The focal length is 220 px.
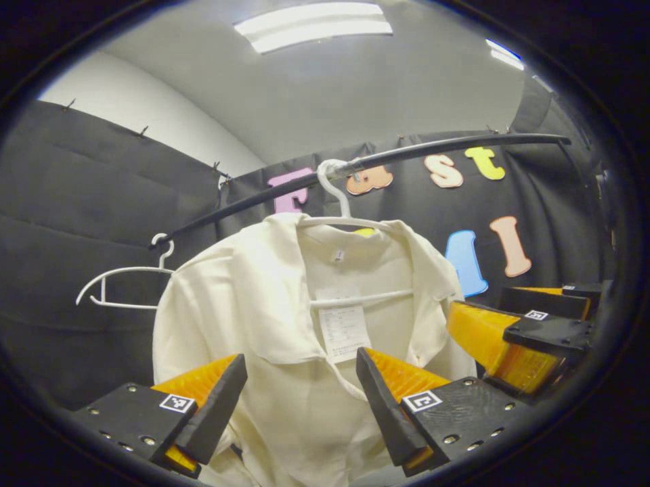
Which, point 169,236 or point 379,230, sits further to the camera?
point 169,236

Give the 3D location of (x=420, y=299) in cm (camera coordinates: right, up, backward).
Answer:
(11.3, -7.2, -22.7)

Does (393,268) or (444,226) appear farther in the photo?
(444,226)

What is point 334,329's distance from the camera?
20.7 centimetres

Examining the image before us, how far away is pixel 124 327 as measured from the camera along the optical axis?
0.487 meters

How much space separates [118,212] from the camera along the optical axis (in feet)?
1.921

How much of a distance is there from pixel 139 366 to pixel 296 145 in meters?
2.738

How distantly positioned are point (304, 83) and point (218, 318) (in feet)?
7.418

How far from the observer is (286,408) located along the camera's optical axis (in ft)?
0.460

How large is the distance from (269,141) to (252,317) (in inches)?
101.98

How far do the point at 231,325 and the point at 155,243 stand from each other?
411 mm

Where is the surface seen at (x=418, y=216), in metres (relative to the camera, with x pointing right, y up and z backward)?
(0.403, 0.131, -0.857)

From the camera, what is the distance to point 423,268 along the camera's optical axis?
238 millimetres

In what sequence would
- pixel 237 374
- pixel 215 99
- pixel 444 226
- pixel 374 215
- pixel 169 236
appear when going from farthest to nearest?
pixel 215 99 → pixel 374 215 → pixel 444 226 → pixel 169 236 → pixel 237 374

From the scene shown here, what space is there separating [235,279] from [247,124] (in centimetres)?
239.4

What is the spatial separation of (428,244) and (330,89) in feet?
7.277

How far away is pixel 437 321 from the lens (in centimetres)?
19.5

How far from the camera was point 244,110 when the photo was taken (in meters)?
1.687

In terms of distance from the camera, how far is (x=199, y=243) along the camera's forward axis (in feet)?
3.237

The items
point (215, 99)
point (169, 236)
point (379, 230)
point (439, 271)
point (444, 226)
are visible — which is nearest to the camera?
point (439, 271)

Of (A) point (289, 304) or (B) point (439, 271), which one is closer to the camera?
(A) point (289, 304)

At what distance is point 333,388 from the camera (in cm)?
16.2

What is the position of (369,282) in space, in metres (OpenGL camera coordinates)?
(0.054, -0.052, -0.252)
